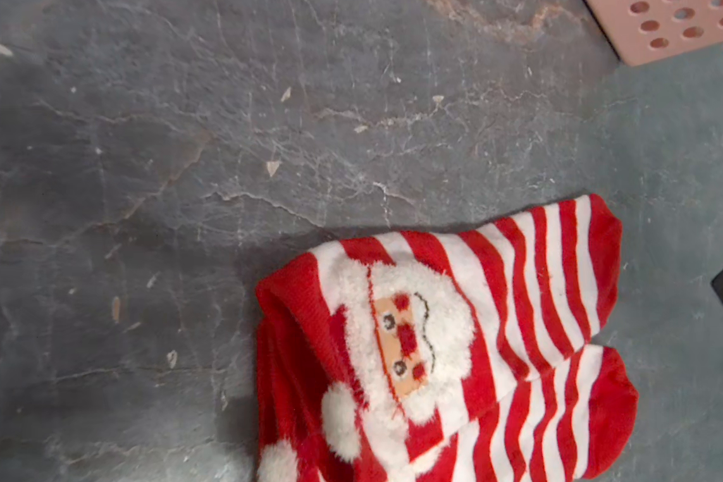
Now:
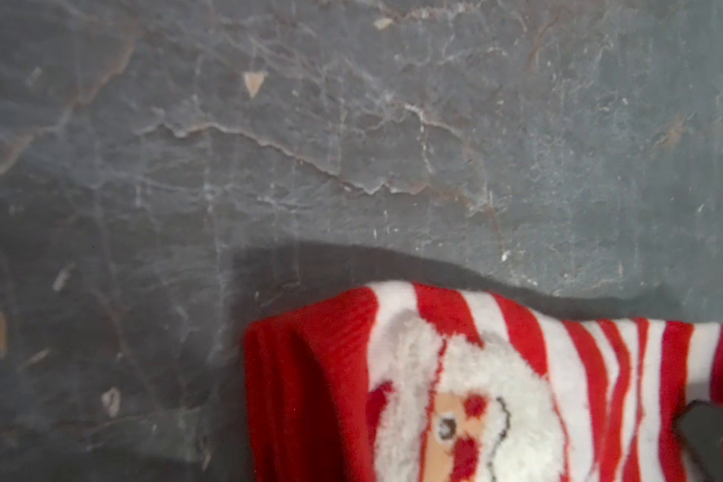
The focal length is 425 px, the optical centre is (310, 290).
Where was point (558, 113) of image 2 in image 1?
[493, 189]
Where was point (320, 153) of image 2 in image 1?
[312, 212]
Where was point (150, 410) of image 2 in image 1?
[193, 367]
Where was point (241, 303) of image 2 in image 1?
[254, 306]
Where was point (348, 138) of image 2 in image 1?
[332, 203]
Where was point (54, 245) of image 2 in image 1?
[149, 260]
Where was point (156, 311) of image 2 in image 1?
[202, 305]
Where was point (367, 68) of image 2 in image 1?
[347, 158]
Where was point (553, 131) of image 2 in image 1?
[488, 202]
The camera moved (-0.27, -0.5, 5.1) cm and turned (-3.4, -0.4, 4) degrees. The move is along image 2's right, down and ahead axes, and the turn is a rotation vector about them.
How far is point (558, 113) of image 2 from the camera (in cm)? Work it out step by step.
Same point in image 1: (493, 189)
Lens distortion: small, but non-square pixels can throw off triangulation
Estimated depth ≈ 15.5 cm
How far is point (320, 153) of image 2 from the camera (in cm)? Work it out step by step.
Same point in image 1: (312, 212)
Lens distortion: small, but non-square pixels can throw off triangulation
Estimated depth ≈ 10.1 cm
